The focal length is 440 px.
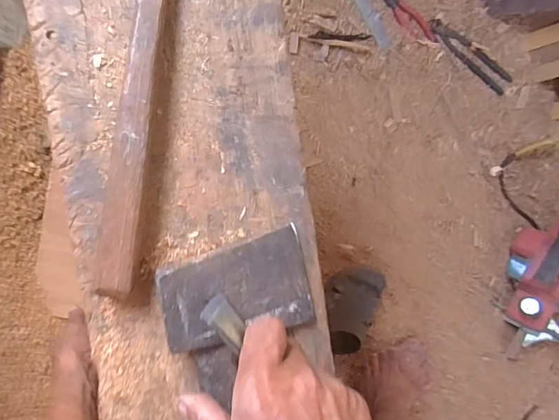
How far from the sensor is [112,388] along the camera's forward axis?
325 mm

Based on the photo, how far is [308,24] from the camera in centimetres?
89.1

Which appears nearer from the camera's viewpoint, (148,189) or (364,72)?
(148,189)

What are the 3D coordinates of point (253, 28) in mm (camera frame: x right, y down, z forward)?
(-20, -135, 323)

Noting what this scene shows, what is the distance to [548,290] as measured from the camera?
0.94m

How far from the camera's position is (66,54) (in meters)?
0.30

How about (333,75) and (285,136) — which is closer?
(285,136)

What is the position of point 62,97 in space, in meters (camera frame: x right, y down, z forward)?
(-0.160, -0.082, 0.305)

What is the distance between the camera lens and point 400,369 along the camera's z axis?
825mm

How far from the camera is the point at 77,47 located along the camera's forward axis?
0.30 m

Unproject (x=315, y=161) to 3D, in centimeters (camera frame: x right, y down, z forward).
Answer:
(7.4, -10.5, 94.6)

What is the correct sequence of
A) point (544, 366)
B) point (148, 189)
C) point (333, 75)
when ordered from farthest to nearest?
point (544, 366)
point (333, 75)
point (148, 189)

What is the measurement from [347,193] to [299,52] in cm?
31.9

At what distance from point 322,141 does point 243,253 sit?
0.68 metres

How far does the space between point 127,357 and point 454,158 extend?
89.2cm

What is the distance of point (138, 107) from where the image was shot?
290mm

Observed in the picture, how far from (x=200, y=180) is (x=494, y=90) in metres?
0.88

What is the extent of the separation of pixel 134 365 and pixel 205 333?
7.1 cm

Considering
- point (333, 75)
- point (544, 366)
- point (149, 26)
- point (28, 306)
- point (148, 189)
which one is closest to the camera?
point (149, 26)

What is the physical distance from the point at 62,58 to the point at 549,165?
3.475ft

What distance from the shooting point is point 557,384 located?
3.675 ft

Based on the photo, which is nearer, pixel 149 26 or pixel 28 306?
pixel 149 26

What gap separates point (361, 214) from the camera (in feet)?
3.27
